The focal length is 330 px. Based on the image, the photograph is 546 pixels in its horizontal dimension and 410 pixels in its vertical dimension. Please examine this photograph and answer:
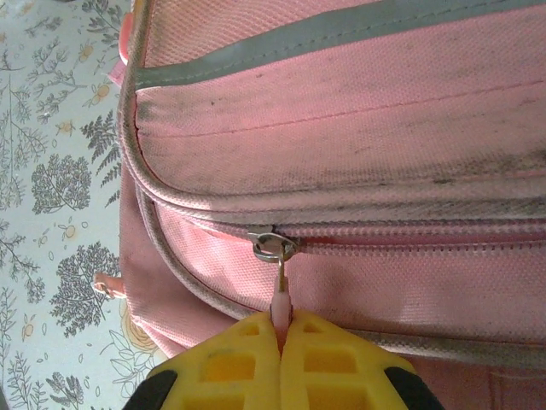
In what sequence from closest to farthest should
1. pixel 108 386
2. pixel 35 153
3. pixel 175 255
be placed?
1. pixel 175 255
2. pixel 108 386
3. pixel 35 153

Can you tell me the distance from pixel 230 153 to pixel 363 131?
38 mm

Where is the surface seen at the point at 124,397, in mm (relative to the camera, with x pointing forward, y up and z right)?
(193, -113, -89)

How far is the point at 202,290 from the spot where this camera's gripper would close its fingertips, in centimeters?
3.2

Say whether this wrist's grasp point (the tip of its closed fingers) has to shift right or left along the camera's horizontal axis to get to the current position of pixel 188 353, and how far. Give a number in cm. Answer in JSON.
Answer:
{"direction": "left", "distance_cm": 2.0}

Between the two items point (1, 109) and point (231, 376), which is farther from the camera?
point (1, 109)

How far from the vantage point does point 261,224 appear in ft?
0.280

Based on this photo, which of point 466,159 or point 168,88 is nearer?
point 466,159

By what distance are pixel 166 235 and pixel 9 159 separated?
0.882 feet

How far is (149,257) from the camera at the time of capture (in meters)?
0.127

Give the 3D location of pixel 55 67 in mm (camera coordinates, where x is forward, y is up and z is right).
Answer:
(314, 130, -209)

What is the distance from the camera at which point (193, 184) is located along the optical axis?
0.312 feet

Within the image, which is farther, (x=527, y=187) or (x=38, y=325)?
(x=38, y=325)

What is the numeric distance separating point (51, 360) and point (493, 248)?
0.260 m

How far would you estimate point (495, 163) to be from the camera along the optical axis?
0.225ft

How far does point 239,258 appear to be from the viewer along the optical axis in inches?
4.02

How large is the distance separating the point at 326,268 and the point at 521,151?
0.169 feet

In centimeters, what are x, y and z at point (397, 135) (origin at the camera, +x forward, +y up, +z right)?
(8.0, 1.7, 2.9)

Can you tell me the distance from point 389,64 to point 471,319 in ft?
0.210

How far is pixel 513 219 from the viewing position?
0.068 metres

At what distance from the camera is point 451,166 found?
7.1cm

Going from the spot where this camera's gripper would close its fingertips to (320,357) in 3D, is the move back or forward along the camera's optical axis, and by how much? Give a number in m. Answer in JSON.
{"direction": "back", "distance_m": 0.021}

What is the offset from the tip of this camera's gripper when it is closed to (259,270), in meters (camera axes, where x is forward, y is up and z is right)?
(0.005, 0.016, -0.006)

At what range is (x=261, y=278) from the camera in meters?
0.099

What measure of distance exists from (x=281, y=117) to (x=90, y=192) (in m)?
0.211

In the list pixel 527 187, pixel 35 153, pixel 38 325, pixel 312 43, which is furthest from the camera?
pixel 35 153

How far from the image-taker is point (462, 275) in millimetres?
76
